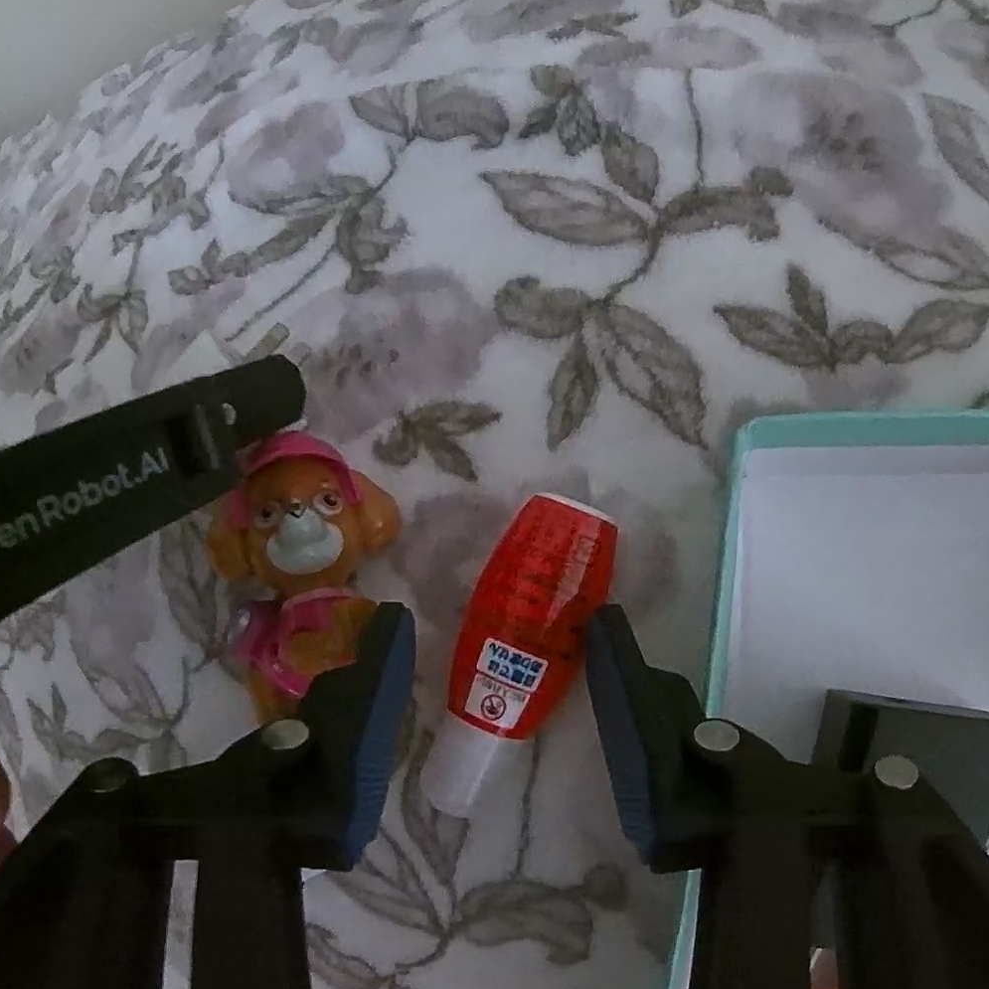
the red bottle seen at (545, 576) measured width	2.6cm
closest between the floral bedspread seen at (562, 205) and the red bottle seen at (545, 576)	The red bottle
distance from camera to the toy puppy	13.5cm
